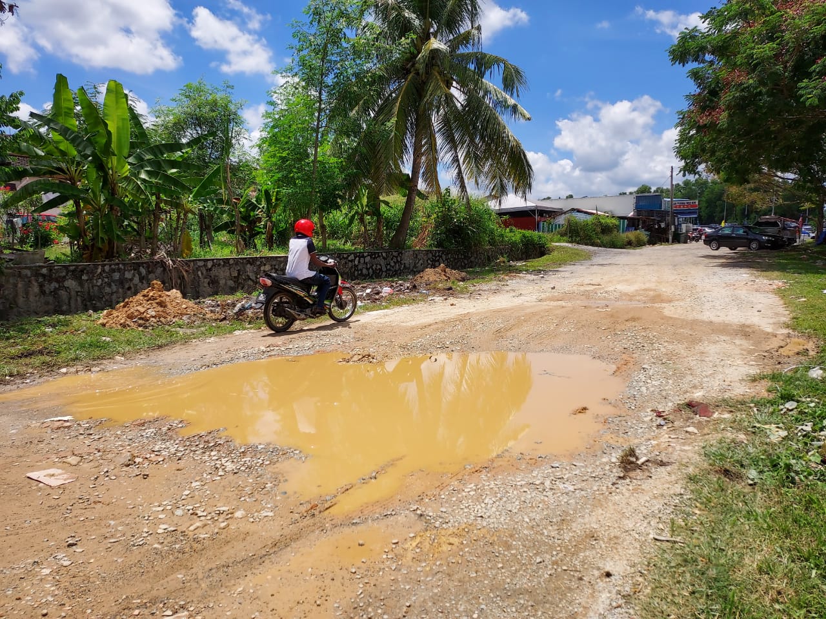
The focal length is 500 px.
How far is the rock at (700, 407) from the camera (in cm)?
414.1
